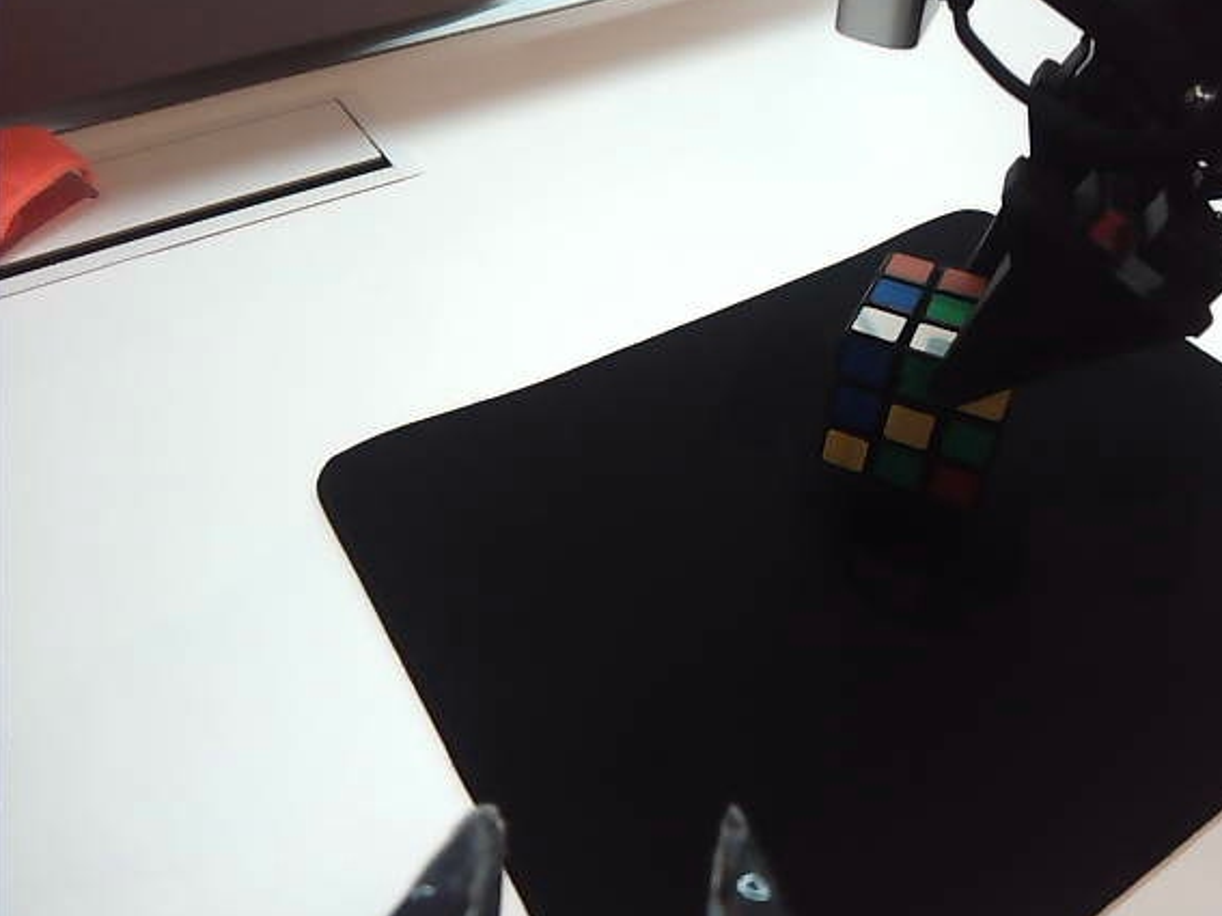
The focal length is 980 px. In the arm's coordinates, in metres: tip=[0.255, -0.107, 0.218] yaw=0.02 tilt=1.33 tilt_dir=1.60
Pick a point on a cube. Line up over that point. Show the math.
Cube: pixel (889, 434)
Going straight down, the gripper lands: below the image
Gap right in the image ≈ 0.067 m
Gap up in the image ≈ 0.220 m
Image right, in the arm's axes = (cos(yaw), sin(yaw)) = (cos(0.02), sin(0.02)) = (1.000, 0.020)
Image up, in the arm's axes = (-sin(yaw), cos(yaw)) = (-0.020, 1.000)
Move = gap right × image right + gap up × image up = 0.067 × (1.000, 0.020) + 0.220 × (-0.020, 1.000) = (0.063, 0.221) m
Target = tip + move = (0.255, -0.107) + (0.063, 0.221) = (0.318, 0.114) m
Distance to move = √(0.063² + 0.221²) = 0.230 m
Lined up already (within 0.02 m)? 0.230 ≥ 0.02, so no
